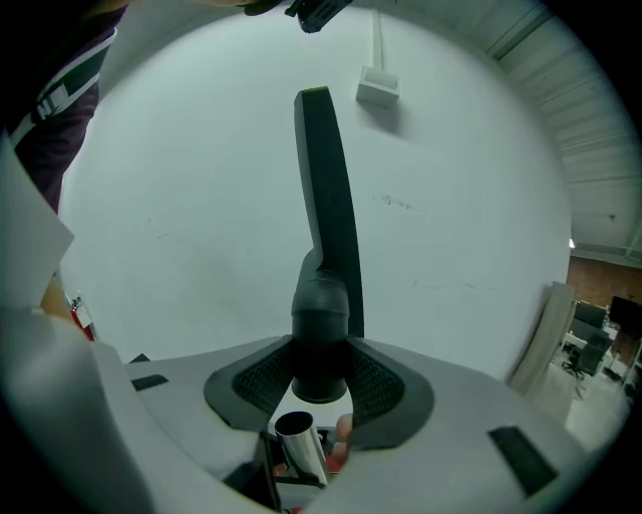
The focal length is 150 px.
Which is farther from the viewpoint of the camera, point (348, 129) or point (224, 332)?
point (224, 332)

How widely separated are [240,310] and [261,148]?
0.340 meters

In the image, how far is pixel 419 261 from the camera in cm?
27.4

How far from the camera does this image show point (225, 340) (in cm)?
30.6

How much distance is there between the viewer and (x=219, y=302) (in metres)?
0.294

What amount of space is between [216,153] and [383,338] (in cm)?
55.2

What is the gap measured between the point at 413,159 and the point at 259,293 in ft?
1.365

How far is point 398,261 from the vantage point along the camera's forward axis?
0.903 feet

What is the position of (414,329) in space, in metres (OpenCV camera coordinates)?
(0.212, 0.165, 0.296)

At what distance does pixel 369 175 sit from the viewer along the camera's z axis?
10.05 inches

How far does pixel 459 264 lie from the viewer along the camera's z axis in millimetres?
273

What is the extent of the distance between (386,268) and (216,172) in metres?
0.404

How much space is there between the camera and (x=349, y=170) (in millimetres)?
255

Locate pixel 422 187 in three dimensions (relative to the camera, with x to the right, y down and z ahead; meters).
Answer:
(0.202, -0.141, 0.254)

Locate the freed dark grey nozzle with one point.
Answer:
(327, 200)

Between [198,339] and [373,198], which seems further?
[198,339]

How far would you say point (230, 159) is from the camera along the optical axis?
0.834ft
